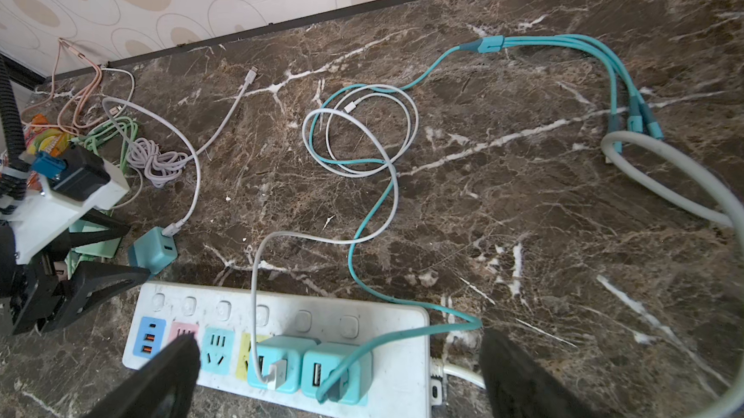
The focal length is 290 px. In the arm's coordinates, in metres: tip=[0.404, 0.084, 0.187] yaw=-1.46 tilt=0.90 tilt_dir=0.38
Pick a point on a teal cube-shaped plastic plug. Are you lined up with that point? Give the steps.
Teal cube-shaped plastic plug: pixel (152, 253)
Going straight down, the gripper lands at: (397, 325)
Gap right in the image ≈ -0.272 m
Gap up in the image ≈ 0.068 m
Image right, in the arm's axes = (cos(yaw), sin(yaw)) = (cos(-1.46), sin(-1.46)) = (0.111, -0.994)
Image up, in the arm's axes = (-sin(yaw), cos(yaw)) = (0.994, 0.111)
Move = gap right * image right + gap up * image up = -0.272 * (0.111, -0.994) + 0.068 * (0.994, 0.111) = (0.037, 0.278) m
Goal = tip + move = (0.404, 0.084) + (0.037, 0.278) = (0.441, 0.362) m
Length of the move = sqrt(0.037^2 + 0.278^2) = 0.280 m
Lined up (within 0.02 m)? 0.280 >= 0.02, so no
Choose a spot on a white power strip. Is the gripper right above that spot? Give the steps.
White power strip: pixel (180, 307)
Going straight down, the gripper lands at: (397, 325)
Gap right in the image ≈ -0.215 m
Gap up in the image ≈ 0.013 m
Image right, in the arm's axes = (cos(yaw), sin(yaw)) = (cos(-1.46), sin(-1.46)) = (0.111, -0.994)
Image up, in the arm's axes = (-sin(yaw), cos(yaw)) = (0.994, 0.111)
Move = gap right * image right + gap up * image up = -0.215 * (0.111, -0.994) + 0.013 * (0.994, 0.111) = (-0.011, 0.215) m
Goal = tip + move = (0.404, 0.084) + (-0.011, 0.215) = (0.393, 0.299) m
Length of the move = sqrt((-0.011)^2 + 0.215^2) = 0.215 m
Lined up (within 0.02 m)? 0.215 >= 0.02, so no
